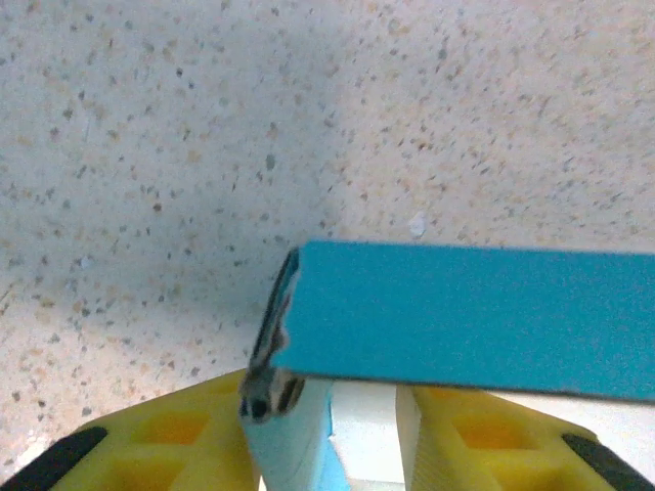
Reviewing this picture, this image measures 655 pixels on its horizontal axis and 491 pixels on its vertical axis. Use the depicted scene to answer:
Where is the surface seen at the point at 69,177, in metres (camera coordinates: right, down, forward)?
(-0.081, -0.021, 0.123)

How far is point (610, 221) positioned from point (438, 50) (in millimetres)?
120

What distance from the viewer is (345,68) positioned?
14.9 centimetres

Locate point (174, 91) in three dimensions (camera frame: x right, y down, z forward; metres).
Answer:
(-0.051, -0.051, 0.132)

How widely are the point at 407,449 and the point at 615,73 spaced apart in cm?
20.7

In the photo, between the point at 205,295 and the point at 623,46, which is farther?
the point at 623,46

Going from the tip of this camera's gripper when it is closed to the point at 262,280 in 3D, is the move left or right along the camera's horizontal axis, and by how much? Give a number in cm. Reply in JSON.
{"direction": "left", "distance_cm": 2.4}

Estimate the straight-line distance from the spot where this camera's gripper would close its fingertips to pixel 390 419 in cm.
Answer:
7.9

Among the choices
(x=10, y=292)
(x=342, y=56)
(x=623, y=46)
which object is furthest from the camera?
(x=623, y=46)

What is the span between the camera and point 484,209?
171 mm

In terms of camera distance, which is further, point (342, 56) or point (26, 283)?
point (342, 56)

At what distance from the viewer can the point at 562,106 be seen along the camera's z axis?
0.596 ft

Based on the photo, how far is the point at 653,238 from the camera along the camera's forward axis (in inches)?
7.98

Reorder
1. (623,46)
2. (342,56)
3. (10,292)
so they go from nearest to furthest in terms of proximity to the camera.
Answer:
1. (10,292)
2. (342,56)
3. (623,46)

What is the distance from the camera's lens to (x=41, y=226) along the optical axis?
0.122 m

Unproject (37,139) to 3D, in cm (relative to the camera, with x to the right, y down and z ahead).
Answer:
(-8.9, -3.2, 12.1)

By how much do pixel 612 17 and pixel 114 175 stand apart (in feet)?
0.758

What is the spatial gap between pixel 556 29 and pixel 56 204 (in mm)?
214

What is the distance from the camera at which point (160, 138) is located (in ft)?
0.430

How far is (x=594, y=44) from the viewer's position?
186 mm

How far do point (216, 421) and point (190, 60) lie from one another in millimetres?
116

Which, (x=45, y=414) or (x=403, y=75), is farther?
(x=403, y=75)

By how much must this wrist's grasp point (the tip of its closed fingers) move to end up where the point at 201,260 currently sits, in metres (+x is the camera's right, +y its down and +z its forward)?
(-0.044, -0.029, 0.043)

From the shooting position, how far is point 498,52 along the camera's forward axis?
17.0cm

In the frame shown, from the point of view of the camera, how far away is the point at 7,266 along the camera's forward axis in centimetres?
11.9

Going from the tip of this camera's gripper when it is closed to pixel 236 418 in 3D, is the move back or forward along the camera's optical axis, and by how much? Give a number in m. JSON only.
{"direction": "back", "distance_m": 0.026}
